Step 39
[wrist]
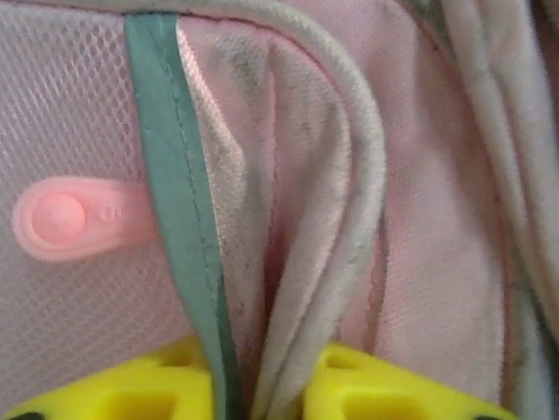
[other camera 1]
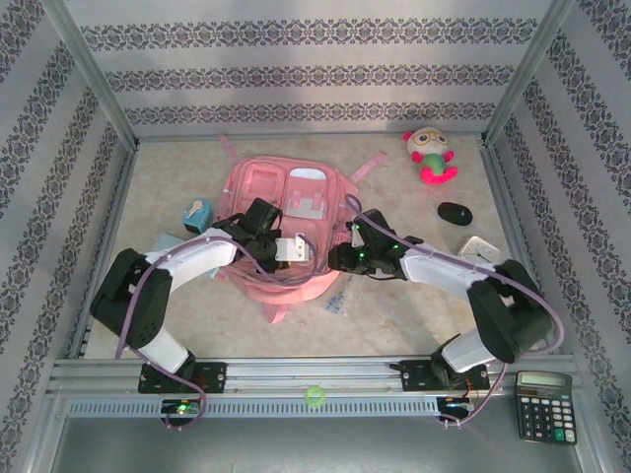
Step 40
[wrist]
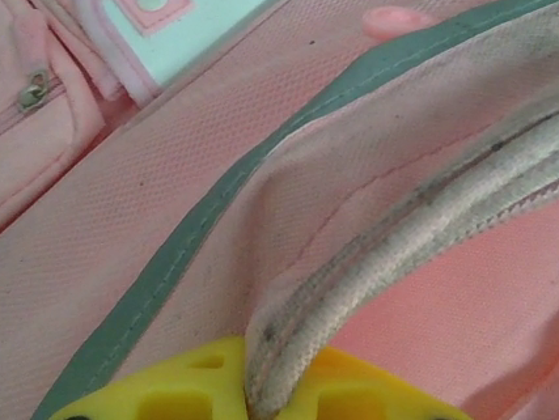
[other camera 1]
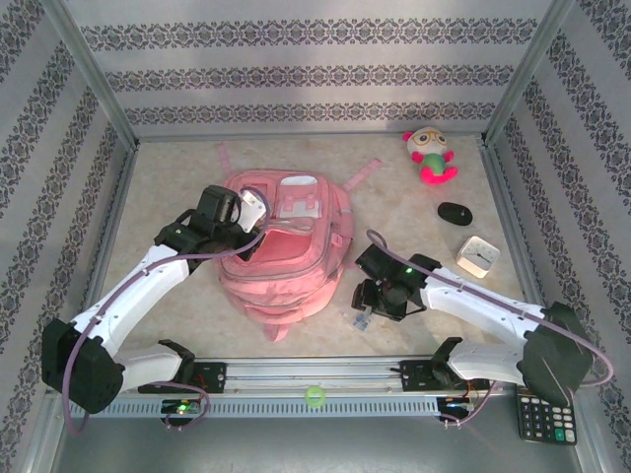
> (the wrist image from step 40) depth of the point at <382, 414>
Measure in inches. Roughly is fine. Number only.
3
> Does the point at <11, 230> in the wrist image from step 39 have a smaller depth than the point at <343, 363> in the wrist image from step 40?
no
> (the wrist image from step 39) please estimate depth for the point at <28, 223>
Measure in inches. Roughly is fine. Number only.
4
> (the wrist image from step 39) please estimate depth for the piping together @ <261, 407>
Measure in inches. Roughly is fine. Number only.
3
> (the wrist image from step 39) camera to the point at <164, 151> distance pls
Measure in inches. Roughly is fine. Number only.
4
